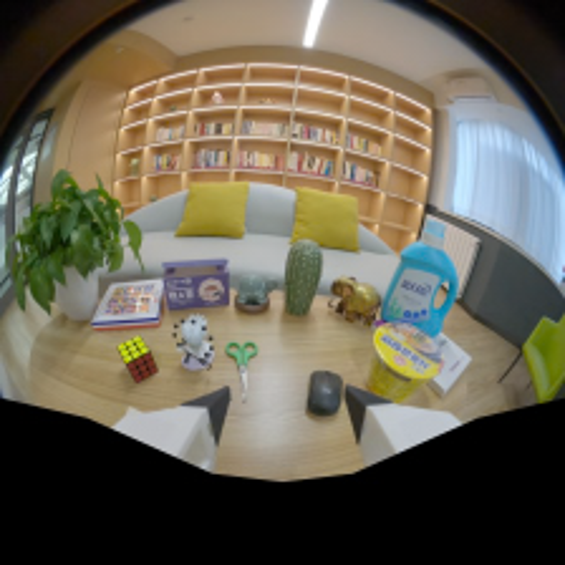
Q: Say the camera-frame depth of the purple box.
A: Depth: 51 cm.
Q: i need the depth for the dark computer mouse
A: Depth: 33 cm.
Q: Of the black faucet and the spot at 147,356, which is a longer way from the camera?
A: I don't see the black faucet anywhere in the frame.
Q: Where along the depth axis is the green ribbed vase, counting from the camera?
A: 50 cm or so.
